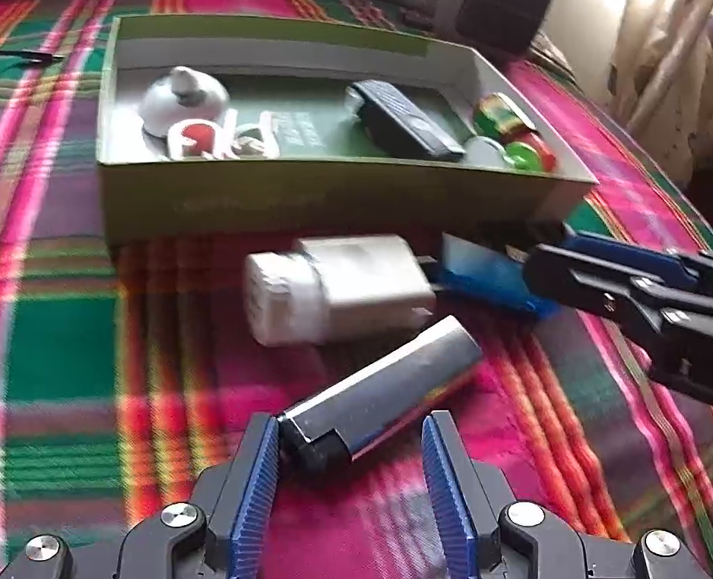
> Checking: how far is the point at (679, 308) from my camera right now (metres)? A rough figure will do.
0.11 m
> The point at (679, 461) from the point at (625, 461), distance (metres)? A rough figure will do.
0.04 m
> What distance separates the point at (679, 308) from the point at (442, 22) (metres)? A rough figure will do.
0.40 m
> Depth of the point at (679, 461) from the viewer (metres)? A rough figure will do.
0.17 m
